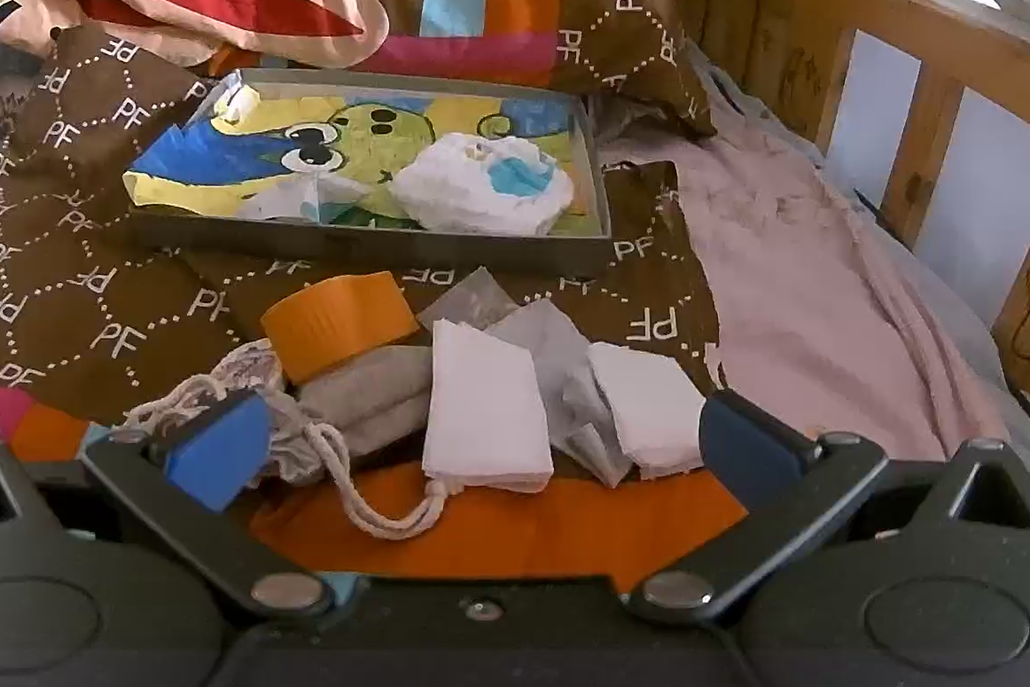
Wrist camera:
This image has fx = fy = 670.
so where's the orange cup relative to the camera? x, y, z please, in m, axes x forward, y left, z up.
(0.323, 0.079, -0.037)
